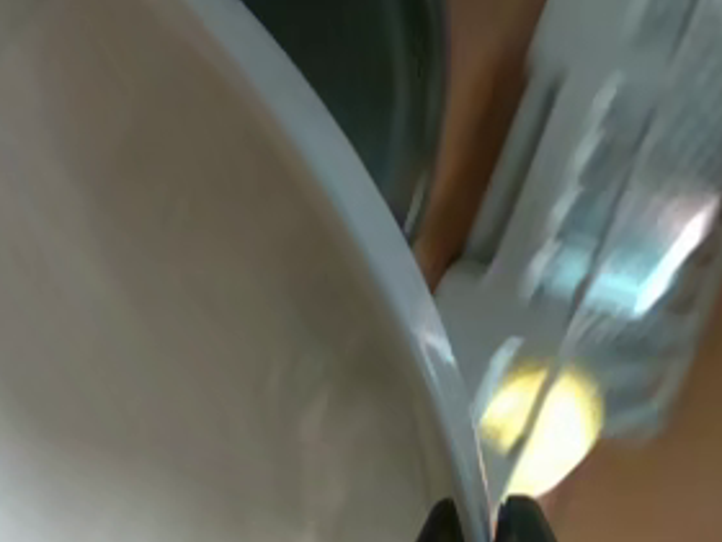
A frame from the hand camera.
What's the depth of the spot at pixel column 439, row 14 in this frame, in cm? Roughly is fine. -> 45 centimeters
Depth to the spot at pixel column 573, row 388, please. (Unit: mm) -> 587 millimeters
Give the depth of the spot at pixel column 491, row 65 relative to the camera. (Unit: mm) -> 528 millimeters
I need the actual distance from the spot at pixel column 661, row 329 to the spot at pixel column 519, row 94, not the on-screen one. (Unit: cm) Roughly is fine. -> 45 centimeters
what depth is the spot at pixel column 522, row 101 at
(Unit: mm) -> 578 millimeters
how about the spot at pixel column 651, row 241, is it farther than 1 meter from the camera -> No
